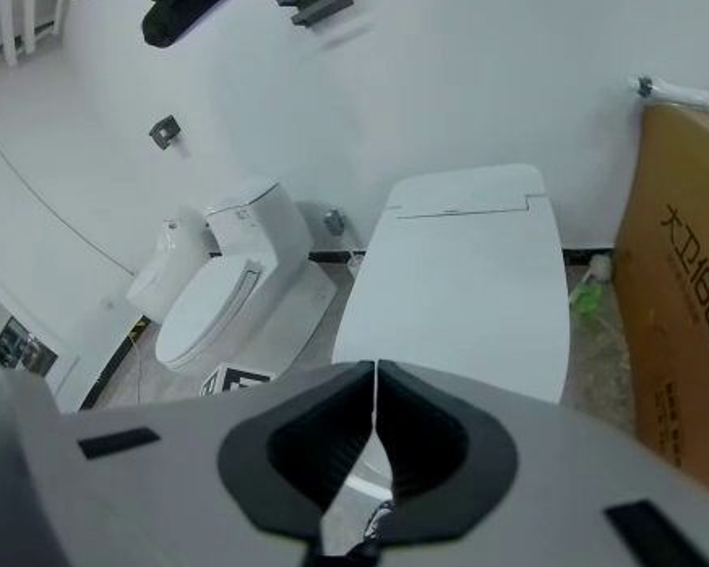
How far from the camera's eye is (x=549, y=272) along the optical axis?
33.0 centimetres

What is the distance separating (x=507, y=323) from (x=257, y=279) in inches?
30.64

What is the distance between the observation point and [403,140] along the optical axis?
0.687m

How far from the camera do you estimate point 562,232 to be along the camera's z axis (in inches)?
27.33

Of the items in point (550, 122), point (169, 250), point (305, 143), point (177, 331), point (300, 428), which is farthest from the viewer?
point (169, 250)

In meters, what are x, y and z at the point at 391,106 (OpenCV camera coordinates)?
(0.109, -0.532, 0.613)

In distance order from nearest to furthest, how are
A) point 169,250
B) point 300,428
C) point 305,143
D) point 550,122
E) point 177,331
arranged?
1. point 300,428
2. point 550,122
3. point 177,331
4. point 305,143
5. point 169,250

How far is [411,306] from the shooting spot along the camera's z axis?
0.417m

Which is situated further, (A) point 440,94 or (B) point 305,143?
(B) point 305,143

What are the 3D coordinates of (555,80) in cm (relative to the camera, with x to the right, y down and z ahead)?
(50.6, -49.2, 36.8)

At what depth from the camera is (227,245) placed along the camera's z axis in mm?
1024

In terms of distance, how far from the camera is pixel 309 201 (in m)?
1.094

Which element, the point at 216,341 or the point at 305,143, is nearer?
the point at 216,341

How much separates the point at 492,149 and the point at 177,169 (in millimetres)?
1806

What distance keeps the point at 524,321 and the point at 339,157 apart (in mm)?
807

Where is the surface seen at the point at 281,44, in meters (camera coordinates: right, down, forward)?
(-0.254, -0.758, 0.555)

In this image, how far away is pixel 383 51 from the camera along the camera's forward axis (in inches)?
19.21

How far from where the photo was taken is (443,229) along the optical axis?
0.494 meters

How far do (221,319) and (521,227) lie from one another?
33.18 inches

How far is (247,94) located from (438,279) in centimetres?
98.3

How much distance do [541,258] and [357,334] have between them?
0.344 metres

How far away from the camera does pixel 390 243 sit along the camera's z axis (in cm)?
53.6

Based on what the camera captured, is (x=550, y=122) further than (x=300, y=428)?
Yes
